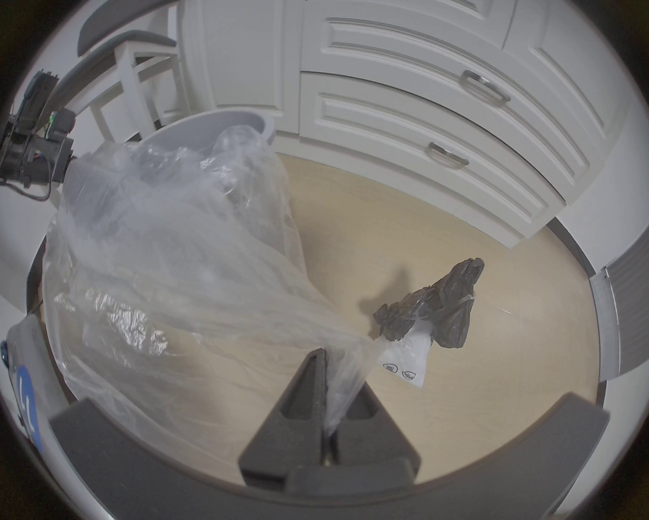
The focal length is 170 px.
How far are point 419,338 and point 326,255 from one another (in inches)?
8.92

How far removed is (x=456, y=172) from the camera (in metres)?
0.351

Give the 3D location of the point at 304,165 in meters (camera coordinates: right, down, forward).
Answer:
(-0.063, -0.297, 0.504)

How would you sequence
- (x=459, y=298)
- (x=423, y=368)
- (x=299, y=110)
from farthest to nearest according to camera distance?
1. (x=299, y=110)
2. (x=423, y=368)
3. (x=459, y=298)

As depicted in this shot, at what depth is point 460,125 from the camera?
0.851 feet

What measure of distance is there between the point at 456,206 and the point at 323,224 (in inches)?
15.92

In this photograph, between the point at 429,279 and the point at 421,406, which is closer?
the point at 421,406

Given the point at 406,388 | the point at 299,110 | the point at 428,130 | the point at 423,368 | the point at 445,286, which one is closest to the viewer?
the point at 445,286

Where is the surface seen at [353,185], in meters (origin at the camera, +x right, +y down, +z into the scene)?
(0.082, -0.215, 0.474)

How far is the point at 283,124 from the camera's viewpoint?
0.428 metres

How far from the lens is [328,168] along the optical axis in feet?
1.658

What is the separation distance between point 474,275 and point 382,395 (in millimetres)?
229

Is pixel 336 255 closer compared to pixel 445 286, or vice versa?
pixel 445 286

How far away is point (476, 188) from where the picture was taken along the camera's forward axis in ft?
1.159

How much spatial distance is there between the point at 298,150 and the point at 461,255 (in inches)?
22.29

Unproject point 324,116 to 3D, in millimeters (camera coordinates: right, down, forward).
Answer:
(0, -372, 377)

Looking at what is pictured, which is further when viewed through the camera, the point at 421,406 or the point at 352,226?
the point at 352,226

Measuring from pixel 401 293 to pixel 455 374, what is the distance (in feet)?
0.662

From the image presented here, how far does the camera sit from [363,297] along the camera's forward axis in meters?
0.322

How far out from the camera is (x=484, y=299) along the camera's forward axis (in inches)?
13.18

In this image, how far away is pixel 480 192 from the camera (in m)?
0.354

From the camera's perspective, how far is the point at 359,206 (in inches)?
17.15

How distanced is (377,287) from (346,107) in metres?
0.423
